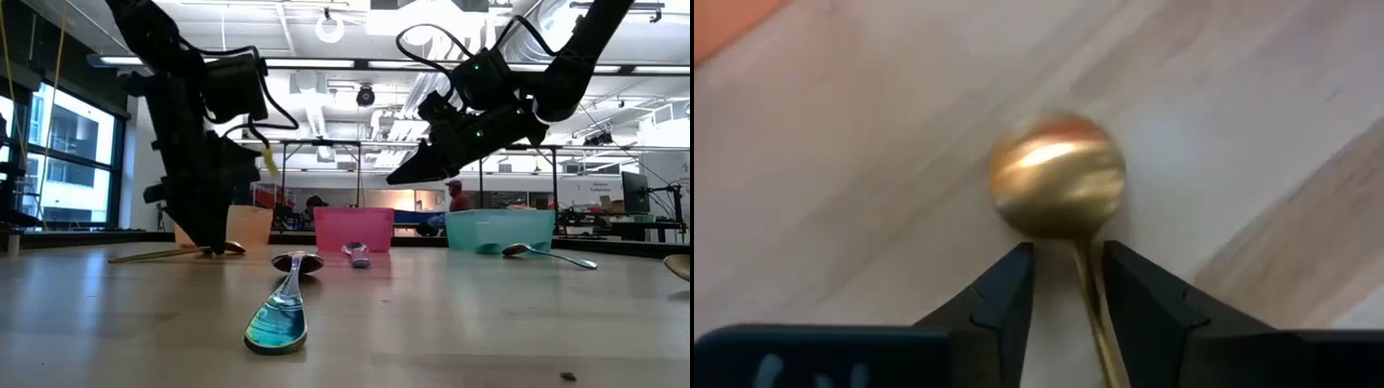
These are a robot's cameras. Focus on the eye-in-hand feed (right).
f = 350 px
[request] How far off are the gripper fingertips from the gold spoon at (1060, 194)?
[reply] 2.3 cm
